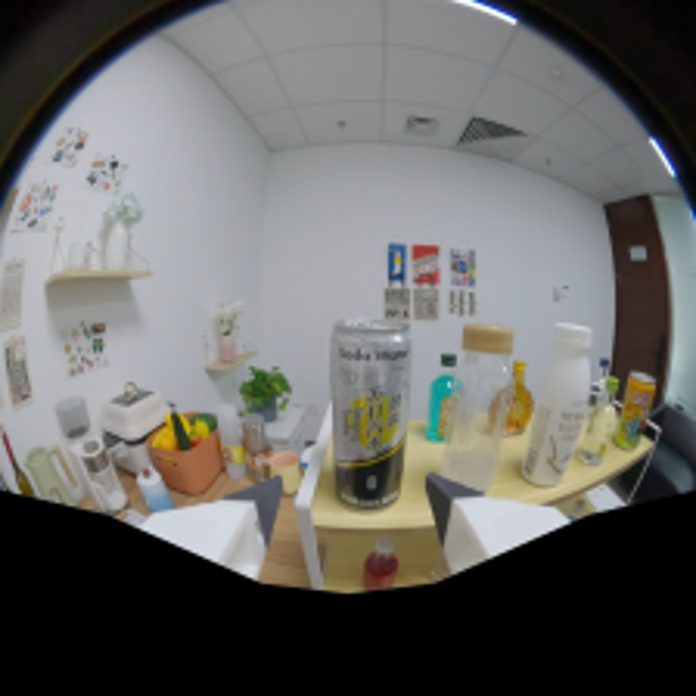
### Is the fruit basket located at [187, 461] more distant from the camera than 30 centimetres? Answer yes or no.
Yes

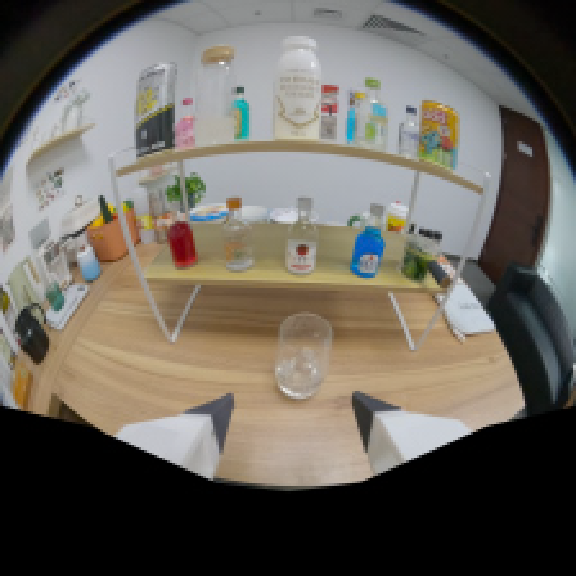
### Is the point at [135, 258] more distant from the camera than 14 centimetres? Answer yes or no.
Yes

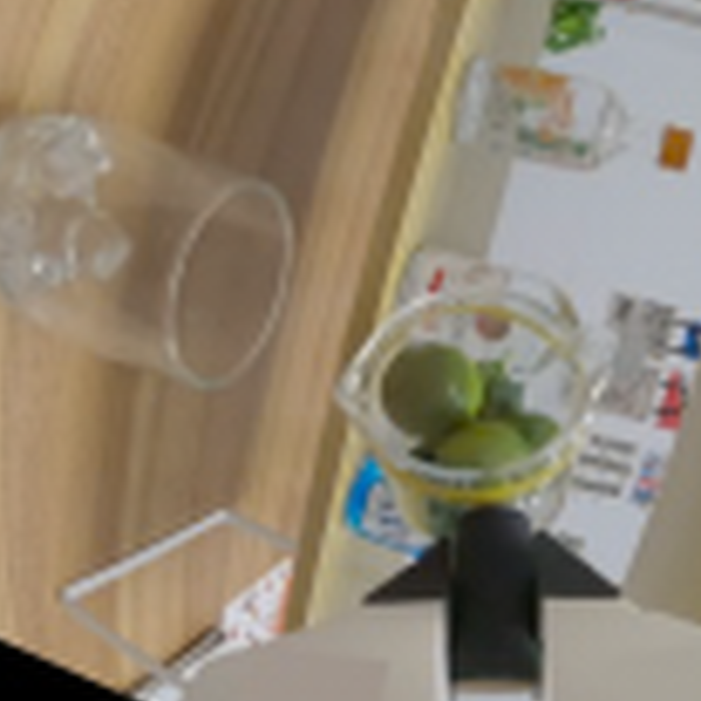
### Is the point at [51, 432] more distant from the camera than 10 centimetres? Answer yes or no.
Yes

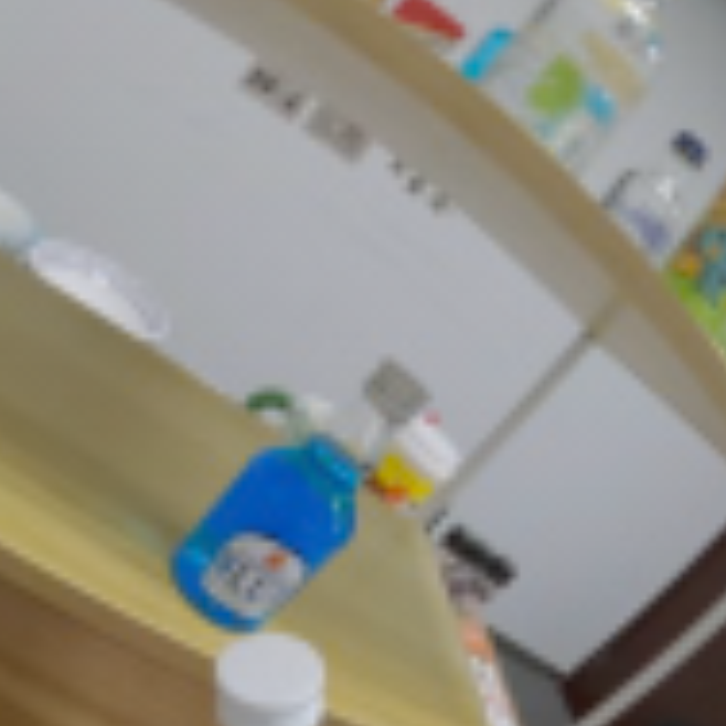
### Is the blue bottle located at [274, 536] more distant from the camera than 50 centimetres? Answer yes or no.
No

